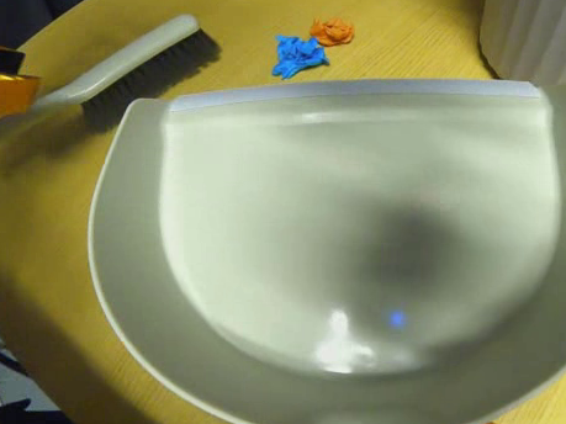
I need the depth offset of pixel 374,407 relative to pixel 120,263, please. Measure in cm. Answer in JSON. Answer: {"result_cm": -3.2}
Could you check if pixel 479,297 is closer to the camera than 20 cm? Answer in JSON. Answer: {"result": true}
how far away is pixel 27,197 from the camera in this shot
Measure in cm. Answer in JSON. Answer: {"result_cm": 31.8}
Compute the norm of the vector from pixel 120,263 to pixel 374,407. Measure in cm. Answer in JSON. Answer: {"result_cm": 10.8}
